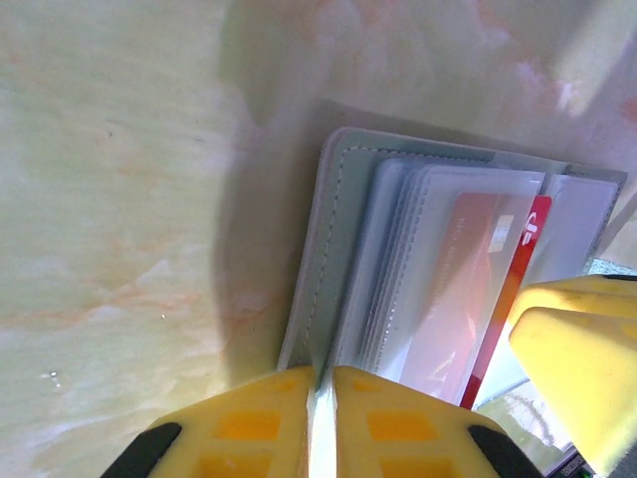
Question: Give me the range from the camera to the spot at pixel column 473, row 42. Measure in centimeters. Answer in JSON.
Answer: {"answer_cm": 9.1}

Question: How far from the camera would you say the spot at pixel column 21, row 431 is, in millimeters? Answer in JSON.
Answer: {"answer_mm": 63}

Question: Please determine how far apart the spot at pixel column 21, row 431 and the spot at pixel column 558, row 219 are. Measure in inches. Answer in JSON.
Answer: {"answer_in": 6.4}

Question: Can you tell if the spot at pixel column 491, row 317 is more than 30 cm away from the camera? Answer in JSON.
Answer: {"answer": false}

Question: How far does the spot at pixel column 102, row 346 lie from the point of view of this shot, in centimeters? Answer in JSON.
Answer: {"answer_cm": 6.6}

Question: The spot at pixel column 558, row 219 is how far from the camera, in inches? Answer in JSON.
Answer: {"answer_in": 5.6}

